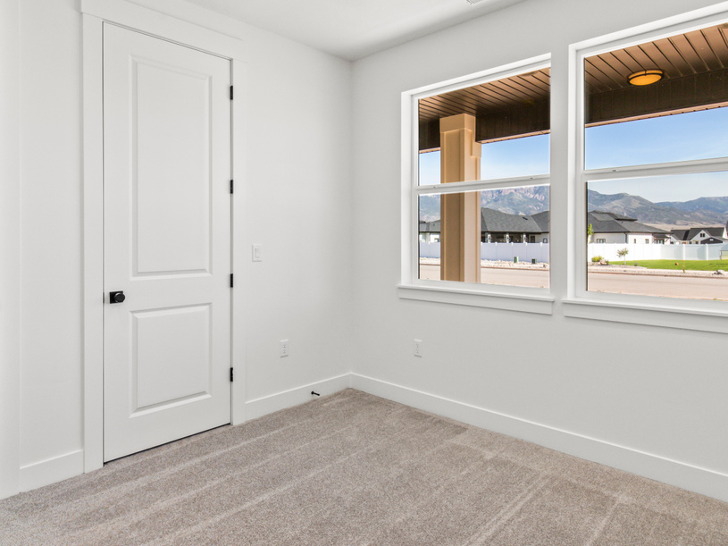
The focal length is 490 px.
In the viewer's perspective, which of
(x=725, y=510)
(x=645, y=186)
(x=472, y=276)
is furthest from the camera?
(x=472, y=276)

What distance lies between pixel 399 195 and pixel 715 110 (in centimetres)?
196

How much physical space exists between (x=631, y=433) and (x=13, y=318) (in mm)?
3080

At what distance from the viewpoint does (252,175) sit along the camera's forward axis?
10.8ft

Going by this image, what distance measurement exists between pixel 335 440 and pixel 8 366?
5.50ft

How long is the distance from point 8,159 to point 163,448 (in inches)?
66.2

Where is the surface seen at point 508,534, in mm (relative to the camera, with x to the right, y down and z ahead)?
(599, 1079, 1960)

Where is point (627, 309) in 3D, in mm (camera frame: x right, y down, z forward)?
(1377, 191, 2436)

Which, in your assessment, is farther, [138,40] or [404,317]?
[404,317]

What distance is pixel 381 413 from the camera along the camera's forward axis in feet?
11.1

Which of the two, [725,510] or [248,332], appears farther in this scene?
[248,332]

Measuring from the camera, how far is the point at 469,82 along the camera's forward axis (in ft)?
10.5

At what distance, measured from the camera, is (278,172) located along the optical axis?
342cm

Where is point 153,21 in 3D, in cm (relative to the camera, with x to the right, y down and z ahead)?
(-116, -139, 279)

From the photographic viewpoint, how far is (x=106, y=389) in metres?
2.71

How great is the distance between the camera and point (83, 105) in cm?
258

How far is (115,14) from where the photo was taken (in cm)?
265

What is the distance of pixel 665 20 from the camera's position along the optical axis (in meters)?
2.27

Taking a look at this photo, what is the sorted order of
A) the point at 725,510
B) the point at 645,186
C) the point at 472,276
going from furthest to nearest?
the point at 472,276, the point at 645,186, the point at 725,510

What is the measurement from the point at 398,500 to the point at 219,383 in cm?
146

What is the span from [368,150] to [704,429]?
2800mm

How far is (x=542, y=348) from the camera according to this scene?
9.15ft
